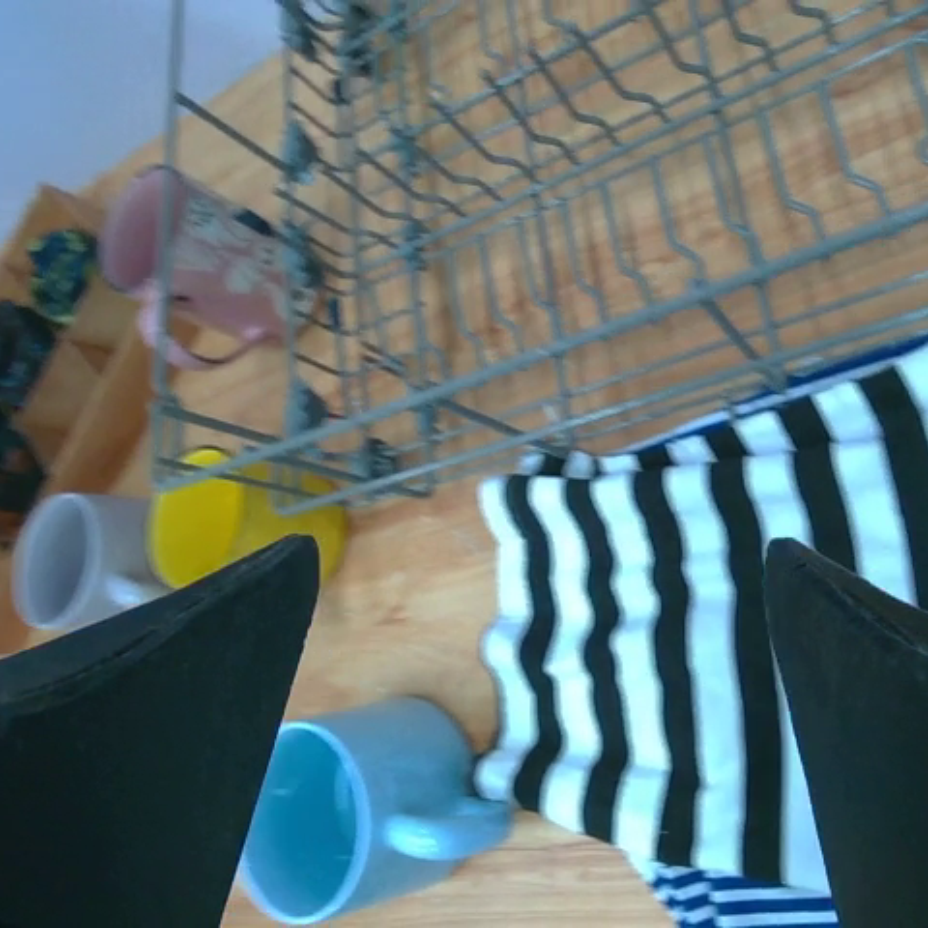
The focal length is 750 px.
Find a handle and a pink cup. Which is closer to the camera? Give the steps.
Handle: at (470, 826), depth ≈ 34.6 cm
Pink cup: at (231, 281), depth ≈ 48.6 cm
Comparison: 34.6 < 48.6
Closer: handle
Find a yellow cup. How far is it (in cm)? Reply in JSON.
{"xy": [209, 522], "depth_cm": 46.6}
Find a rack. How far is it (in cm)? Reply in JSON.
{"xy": [590, 221], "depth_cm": 45.1}
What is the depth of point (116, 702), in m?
0.085
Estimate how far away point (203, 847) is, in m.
0.105
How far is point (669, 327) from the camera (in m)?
0.412
